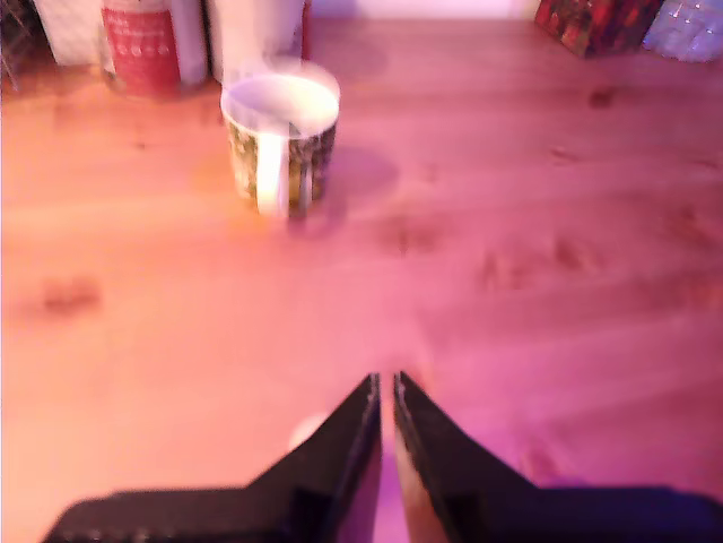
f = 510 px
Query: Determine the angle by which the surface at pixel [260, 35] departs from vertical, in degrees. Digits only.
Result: 1
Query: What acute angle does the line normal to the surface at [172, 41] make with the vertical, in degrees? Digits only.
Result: 89
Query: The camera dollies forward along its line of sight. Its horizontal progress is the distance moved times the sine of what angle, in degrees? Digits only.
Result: 42
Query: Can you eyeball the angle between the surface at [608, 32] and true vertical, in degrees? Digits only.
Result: 5
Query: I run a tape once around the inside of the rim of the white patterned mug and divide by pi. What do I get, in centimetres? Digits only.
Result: 7.7
